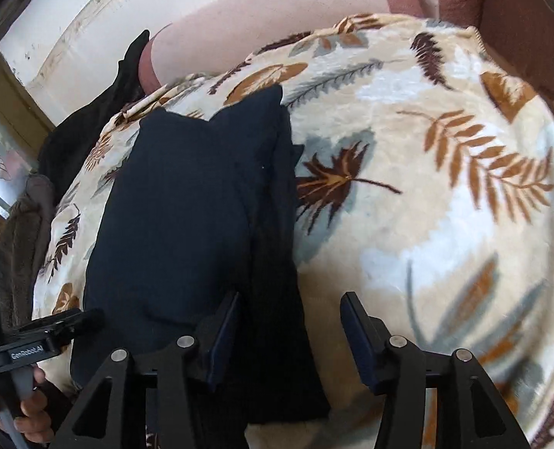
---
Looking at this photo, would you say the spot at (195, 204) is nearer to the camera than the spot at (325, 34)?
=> Yes
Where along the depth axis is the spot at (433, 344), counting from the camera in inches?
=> 3.8 inches
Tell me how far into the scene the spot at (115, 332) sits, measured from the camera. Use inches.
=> 5.5 inches
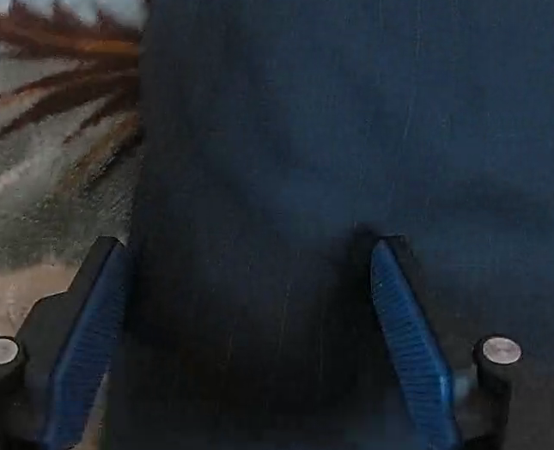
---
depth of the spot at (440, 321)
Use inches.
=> 3.6 inches
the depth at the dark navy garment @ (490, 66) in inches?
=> 5.3 inches
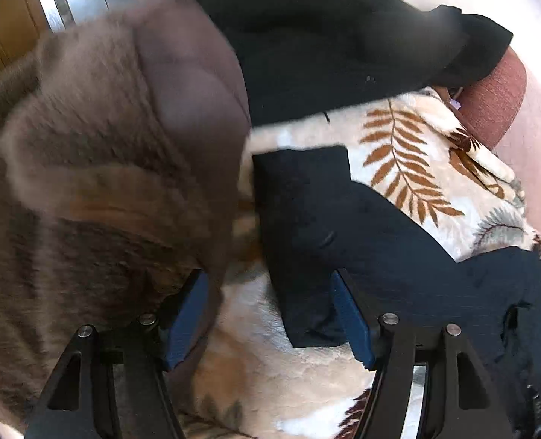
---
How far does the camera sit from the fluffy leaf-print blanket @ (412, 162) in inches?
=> 8.0 inches
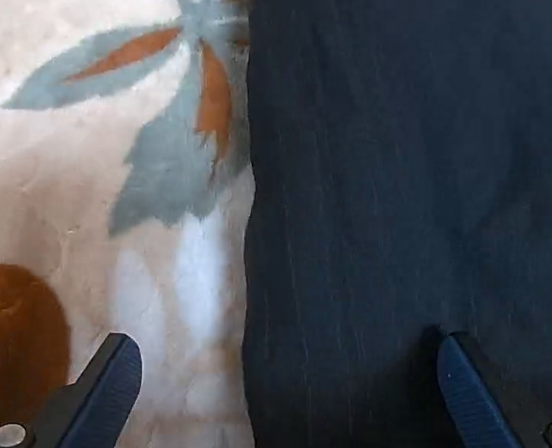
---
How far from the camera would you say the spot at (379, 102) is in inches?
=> 5.7 inches
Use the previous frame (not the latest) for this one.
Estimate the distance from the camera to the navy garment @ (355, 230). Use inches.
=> 6.5 inches
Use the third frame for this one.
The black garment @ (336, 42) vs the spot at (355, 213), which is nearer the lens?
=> The spot at (355, 213)
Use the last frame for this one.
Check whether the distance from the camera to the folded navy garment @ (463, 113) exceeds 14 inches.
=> No
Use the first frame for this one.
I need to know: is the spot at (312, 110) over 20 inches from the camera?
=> No
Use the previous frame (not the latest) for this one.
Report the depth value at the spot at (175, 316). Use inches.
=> 3.0 inches
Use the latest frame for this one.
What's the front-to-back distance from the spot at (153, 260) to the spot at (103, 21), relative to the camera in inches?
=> 1.1 inches
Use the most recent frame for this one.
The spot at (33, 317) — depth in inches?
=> 5.0 inches
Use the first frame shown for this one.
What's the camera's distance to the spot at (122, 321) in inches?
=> 5.6 inches
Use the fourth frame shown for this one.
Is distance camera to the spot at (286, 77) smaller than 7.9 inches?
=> Yes
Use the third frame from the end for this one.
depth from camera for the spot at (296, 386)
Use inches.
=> 4.8 inches
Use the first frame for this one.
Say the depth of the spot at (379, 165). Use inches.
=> 7.1 inches
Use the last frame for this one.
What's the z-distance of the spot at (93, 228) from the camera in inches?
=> 5.5 inches
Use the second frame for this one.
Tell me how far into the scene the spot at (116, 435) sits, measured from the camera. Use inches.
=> 4.5 inches
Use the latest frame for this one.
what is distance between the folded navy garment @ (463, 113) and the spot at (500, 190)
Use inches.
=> 1.1 inches
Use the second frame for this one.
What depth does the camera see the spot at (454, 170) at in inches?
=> 5.2 inches
